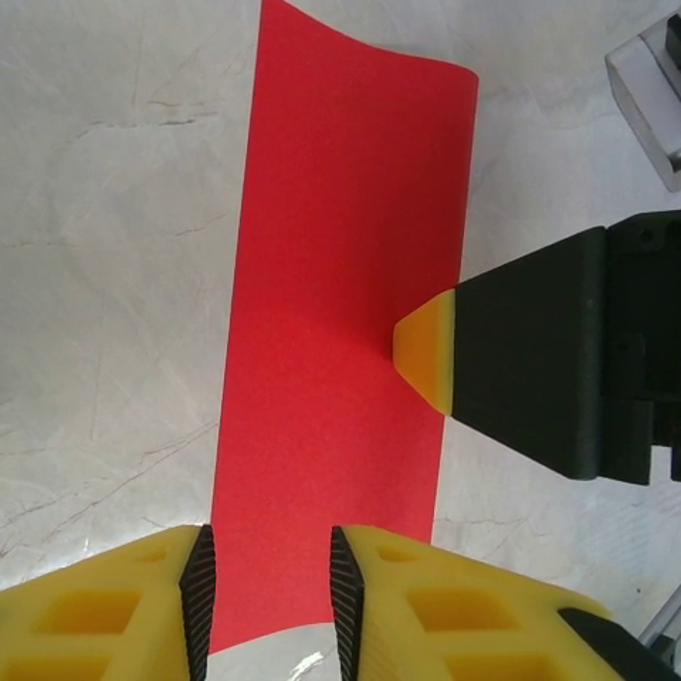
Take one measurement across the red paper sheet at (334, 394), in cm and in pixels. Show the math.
True size ~ 19.3 cm
Endpoints: (311, 621), (370, 47)
Apparent size = sqrt((370 - 311)**2 + (621 - 47)**2) = 577 px
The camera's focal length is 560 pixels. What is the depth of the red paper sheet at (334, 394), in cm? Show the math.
Distance from the camera = focal length * true size / apparent size = 560 * 19.3 / 577 = 18.7 cm
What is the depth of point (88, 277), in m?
0.129
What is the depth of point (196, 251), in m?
0.147
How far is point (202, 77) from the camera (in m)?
0.144
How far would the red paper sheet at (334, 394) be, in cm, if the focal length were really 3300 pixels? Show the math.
Distance from the camera = focal length * true size / apparent size = 3300 * 19.3 / 577 = 110.4 cm
